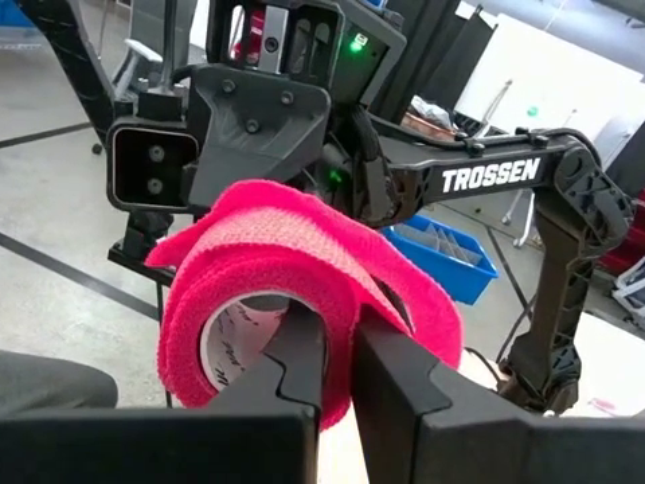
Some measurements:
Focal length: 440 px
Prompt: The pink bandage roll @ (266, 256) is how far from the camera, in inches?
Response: That's 3 in.

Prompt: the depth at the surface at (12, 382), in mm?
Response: Depth: 609 mm.

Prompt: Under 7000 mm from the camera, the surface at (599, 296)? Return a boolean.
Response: True

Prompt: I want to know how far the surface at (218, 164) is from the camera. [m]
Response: The depth is 0.15 m.

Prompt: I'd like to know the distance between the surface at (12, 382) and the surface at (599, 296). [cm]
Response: Best guess: 411 cm.

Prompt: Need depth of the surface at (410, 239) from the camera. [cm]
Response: Maybe 210 cm.

